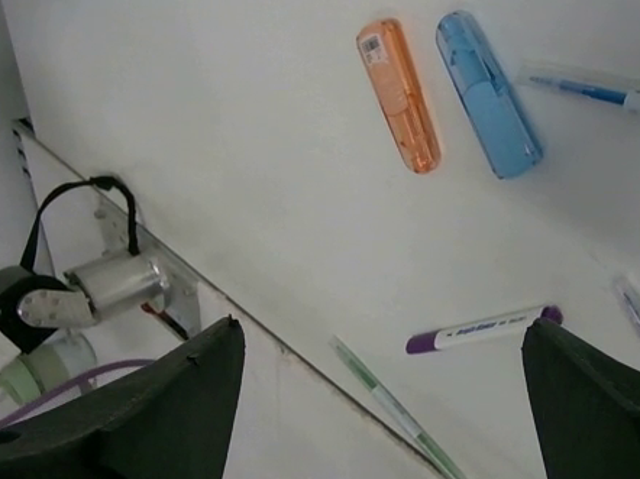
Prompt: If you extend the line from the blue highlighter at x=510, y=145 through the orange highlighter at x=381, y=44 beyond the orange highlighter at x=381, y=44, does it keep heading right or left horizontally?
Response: Left

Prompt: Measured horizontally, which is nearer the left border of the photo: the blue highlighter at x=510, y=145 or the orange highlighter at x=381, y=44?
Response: The orange highlighter

